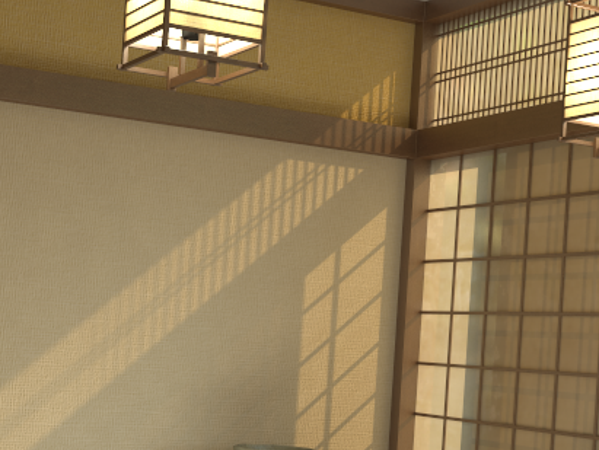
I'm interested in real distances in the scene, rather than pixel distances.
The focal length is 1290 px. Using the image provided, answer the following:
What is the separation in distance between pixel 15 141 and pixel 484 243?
85.2 inches

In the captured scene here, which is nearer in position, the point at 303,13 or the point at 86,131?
the point at 86,131

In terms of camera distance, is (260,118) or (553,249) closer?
(553,249)

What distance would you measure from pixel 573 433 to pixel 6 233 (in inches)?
99.0

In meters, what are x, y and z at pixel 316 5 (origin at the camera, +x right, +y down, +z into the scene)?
(0.08, -1.04, 6.27)

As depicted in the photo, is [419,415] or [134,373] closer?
[134,373]

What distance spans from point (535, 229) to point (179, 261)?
5.18ft

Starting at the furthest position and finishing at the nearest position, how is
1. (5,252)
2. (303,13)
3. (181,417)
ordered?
(303,13), (181,417), (5,252)

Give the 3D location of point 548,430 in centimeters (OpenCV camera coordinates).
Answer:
(105, 87, 546)

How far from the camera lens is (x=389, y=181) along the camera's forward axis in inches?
253

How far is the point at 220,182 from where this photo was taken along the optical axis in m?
5.96

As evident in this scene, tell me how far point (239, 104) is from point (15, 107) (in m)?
1.04

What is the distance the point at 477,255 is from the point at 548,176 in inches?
22.4

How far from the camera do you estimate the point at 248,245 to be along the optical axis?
6.02m

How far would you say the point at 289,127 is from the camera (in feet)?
19.9

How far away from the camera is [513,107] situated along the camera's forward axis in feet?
19.5

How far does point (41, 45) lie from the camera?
558 cm

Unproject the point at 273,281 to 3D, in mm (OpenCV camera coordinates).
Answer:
(-124, 268, 6071)

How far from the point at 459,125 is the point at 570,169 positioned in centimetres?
74

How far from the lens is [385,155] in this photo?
6.36 metres

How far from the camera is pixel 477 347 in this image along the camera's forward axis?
5965mm

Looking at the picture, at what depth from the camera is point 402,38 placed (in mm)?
6499

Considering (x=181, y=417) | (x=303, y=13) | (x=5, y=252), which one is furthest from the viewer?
(x=303, y=13)
